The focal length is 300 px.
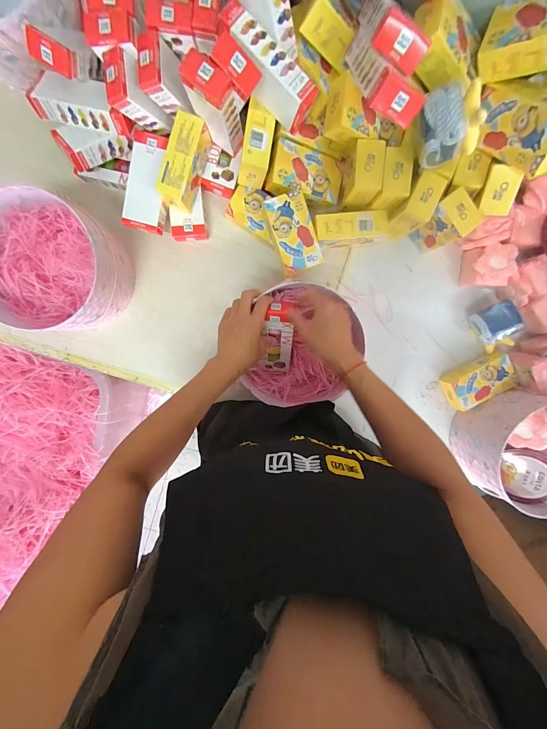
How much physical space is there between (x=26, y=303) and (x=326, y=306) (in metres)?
0.536

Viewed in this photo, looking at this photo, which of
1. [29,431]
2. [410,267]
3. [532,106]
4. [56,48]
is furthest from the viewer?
[29,431]

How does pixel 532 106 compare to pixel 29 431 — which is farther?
pixel 29 431

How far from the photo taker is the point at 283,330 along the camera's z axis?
0.524 metres

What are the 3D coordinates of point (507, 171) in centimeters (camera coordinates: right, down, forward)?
(35.8, -29.4, 45.7)

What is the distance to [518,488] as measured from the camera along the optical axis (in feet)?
1.984

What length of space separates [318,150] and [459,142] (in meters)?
0.232

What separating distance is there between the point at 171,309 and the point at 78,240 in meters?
0.198

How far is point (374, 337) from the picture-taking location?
668mm

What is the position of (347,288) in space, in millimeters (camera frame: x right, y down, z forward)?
(158, -162, 639)

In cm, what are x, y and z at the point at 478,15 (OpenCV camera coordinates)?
(28.0, -47.8, 41.0)

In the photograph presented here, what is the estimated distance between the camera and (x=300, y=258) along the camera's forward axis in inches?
21.20

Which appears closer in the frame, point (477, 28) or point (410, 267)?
point (477, 28)

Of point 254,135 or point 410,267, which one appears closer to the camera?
point 254,135

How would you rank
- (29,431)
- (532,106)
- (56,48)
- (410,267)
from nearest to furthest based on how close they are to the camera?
(532,106) < (56,48) < (410,267) < (29,431)

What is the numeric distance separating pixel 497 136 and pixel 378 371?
436 mm

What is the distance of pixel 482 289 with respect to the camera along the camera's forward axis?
2.120 ft

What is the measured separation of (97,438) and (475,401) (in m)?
0.863

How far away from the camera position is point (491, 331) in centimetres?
61.3

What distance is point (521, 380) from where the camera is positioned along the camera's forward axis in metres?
0.619

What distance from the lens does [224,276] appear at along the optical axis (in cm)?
63.7

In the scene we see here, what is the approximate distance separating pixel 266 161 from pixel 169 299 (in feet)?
1.056

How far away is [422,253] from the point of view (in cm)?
62.7
